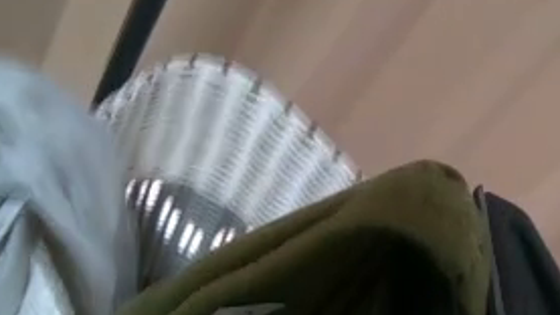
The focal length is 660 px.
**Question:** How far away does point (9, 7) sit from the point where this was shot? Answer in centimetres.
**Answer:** ~93.8 centimetres

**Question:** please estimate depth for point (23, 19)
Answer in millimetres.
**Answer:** ~949 millimetres

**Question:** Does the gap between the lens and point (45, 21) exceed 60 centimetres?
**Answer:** yes

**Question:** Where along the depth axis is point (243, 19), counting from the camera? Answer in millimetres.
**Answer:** ~909 millimetres

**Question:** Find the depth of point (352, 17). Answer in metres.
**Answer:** ~0.891 metres

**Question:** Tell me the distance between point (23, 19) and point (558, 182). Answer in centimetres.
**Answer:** ~76.8 centimetres

